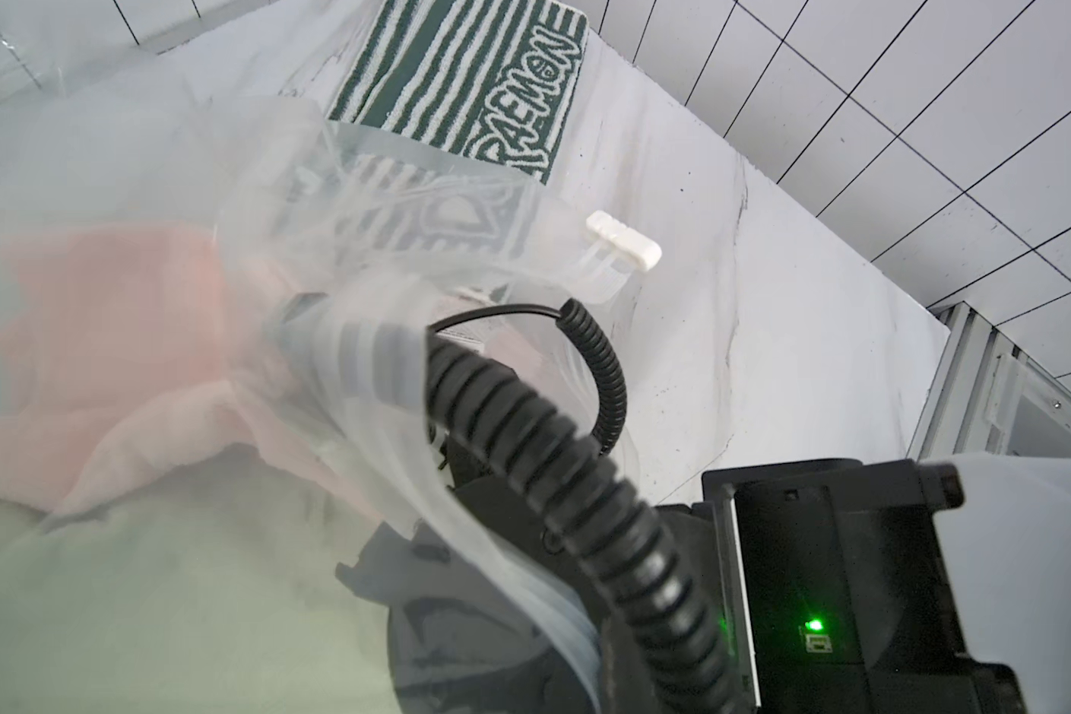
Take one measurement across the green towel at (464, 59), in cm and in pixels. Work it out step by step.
Real size ≈ 18.9 cm
Edge pixels: (372, 32), (572, 92)
Size in the image = √((572 − 372)² + (92 − 32)²) = 209 px
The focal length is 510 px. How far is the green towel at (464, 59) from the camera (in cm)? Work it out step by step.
Depth = focal length × real size ÷ size in the image = 510 × 18.9 ÷ 209 = 46.1 cm
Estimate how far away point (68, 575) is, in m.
0.278
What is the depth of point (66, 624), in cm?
26.9
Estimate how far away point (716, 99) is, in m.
0.570
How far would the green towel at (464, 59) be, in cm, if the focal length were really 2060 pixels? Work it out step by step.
Depth = focal length × real size ÷ size in the image = 2060 × 18.9 ÷ 209 = 186.3 cm
